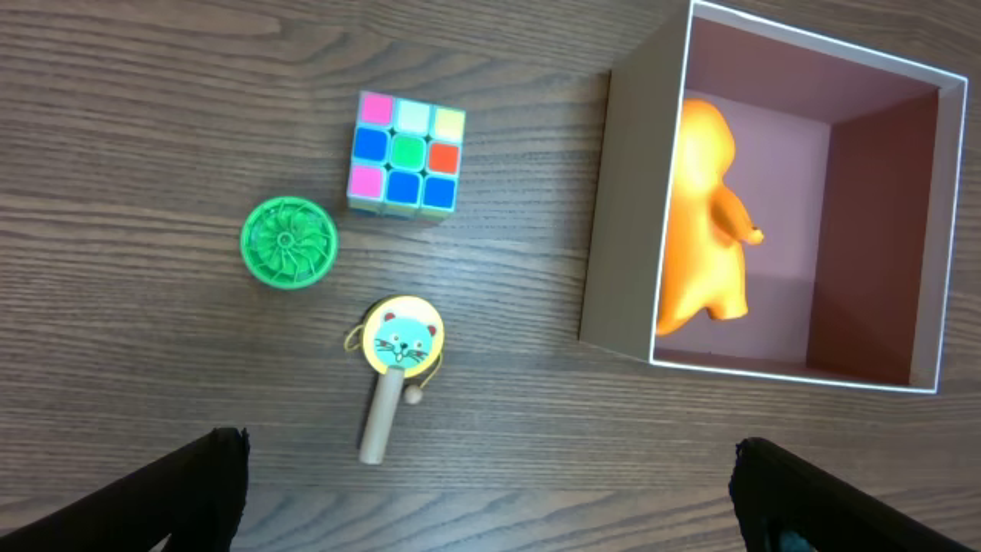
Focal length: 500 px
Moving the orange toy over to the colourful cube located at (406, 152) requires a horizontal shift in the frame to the left.
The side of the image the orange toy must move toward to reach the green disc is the left.
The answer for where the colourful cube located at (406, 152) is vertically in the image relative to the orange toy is up.
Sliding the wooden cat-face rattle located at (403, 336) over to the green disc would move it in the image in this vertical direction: up.
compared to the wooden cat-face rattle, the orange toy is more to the right in this shot.
